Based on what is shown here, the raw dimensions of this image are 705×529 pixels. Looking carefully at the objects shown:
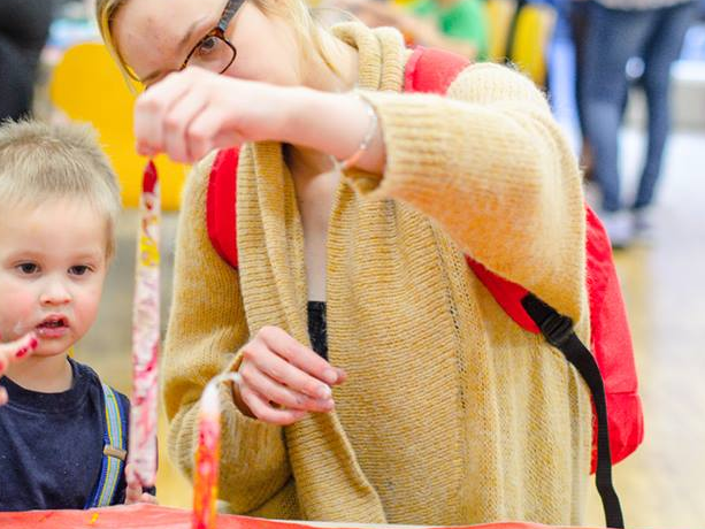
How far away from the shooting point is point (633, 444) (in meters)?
1.43

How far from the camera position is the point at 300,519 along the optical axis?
1.40 m

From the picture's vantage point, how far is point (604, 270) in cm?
136

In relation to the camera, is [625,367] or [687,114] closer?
[625,367]

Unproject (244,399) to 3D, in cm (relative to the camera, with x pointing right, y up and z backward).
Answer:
(-11, -14, -125)

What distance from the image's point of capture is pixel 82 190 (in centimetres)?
125

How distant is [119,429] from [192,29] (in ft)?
1.39

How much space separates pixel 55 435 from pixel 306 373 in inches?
11.3

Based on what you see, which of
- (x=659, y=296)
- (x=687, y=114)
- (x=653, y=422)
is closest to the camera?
(x=653, y=422)

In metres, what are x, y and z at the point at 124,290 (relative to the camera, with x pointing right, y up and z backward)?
(-0.74, -0.08, -4.00)

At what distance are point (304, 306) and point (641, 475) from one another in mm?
1638

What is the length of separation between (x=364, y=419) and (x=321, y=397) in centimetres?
19

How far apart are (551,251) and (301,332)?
0.31 meters

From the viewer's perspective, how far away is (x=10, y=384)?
1.26m

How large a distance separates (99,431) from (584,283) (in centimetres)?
52

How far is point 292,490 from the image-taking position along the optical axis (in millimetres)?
1423

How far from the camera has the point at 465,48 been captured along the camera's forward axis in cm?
447

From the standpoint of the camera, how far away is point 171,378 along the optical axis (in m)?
1.42

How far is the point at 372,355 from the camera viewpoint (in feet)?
4.31

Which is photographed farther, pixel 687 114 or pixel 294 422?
pixel 687 114

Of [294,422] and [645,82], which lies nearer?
[294,422]

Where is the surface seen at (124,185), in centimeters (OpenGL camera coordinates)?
(-61, 21, -331)

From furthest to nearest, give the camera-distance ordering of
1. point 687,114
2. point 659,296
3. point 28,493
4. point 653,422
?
point 687,114 > point 659,296 > point 653,422 > point 28,493
